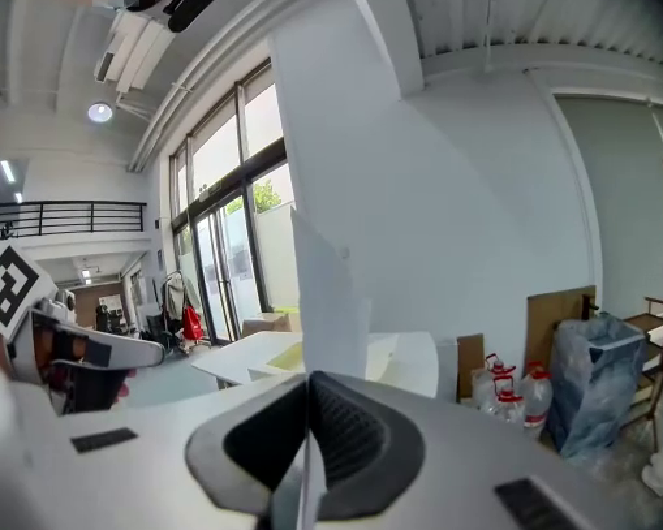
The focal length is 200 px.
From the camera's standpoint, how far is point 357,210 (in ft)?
5.14

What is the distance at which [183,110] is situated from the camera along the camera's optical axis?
275.7 cm

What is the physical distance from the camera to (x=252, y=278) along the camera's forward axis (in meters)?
2.58

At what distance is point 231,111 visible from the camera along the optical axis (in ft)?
9.00

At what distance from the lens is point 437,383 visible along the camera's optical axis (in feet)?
1.64

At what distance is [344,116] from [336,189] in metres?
0.69

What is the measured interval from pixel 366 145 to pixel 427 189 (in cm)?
60.9

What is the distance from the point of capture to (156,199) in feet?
11.72

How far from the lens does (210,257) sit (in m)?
3.05

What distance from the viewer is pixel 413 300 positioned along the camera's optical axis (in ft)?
4.64

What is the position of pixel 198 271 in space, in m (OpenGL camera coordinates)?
(-2.462, -0.101, -3.175)

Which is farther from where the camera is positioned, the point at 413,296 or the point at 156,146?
the point at 156,146

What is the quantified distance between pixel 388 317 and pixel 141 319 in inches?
216.15

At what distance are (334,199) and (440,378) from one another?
158.5 cm

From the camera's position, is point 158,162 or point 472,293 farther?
point 158,162

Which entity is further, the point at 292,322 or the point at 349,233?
the point at 292,322

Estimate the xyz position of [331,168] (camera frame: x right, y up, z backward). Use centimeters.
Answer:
(1.3, 84.2, -164.2)
